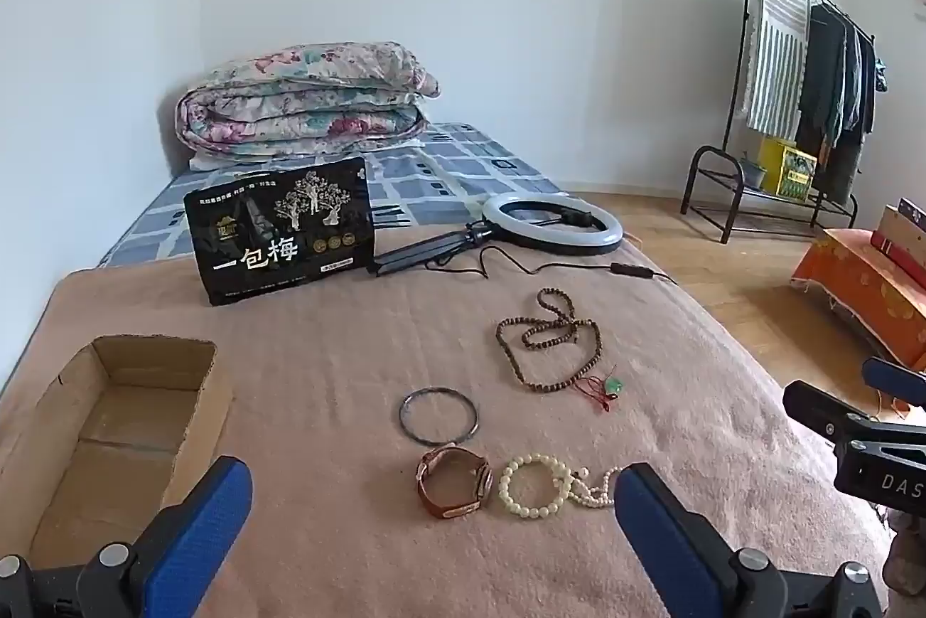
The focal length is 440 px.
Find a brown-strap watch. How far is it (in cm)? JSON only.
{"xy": [484, 478], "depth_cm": 31.6}
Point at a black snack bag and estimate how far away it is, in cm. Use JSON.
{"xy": [263, 231], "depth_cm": 50.7}
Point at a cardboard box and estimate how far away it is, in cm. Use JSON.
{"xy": [121, 437], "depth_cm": 32.9}
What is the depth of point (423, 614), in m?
0.245
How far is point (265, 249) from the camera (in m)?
0.516
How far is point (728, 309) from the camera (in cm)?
117.6
